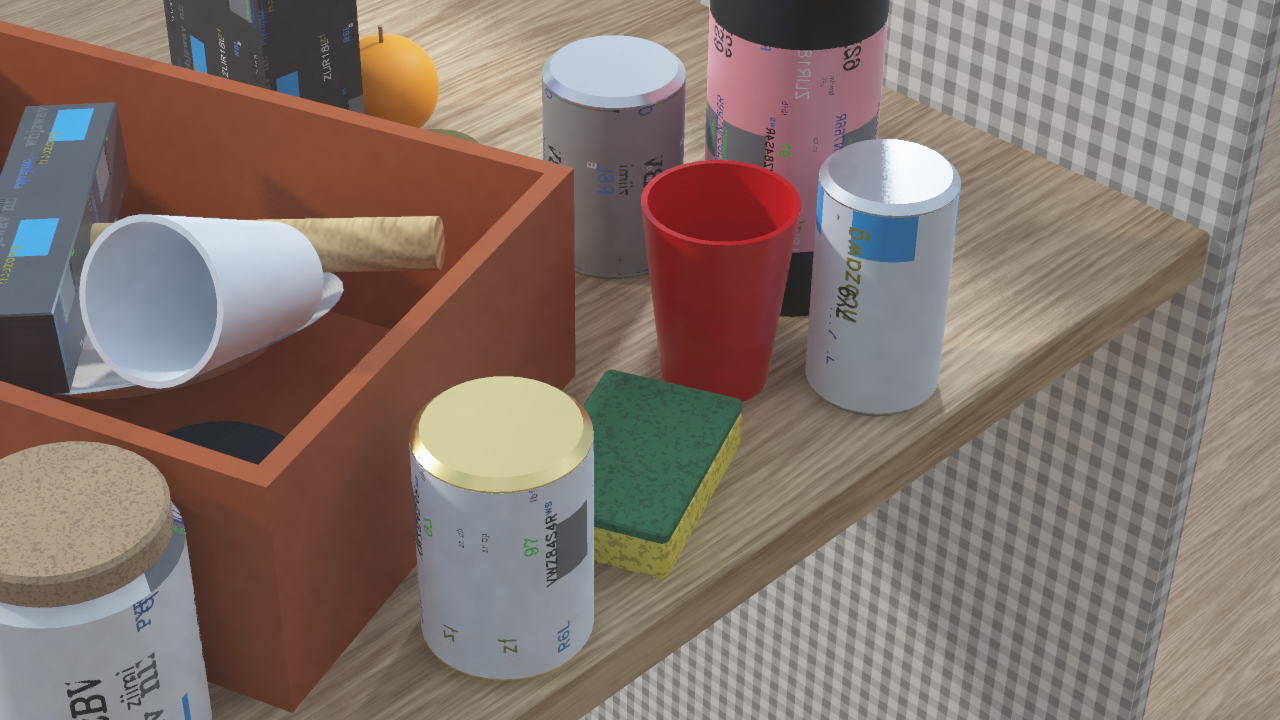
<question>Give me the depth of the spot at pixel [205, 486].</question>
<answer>84.0 cm</answer>
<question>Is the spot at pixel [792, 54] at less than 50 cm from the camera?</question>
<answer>no</answer>
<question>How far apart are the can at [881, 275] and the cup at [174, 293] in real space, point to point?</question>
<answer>32.0 cm</answer>
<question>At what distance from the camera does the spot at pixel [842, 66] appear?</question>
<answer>104.7 cm</answer>
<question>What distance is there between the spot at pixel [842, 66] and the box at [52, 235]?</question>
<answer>37.7 cm</answer>
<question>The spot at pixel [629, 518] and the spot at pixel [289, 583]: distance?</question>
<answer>16.4 cm</answer>
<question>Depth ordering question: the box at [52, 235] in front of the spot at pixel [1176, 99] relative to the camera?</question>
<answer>yes</answer>
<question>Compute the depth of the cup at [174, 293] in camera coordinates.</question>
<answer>95.3 cm</answer>
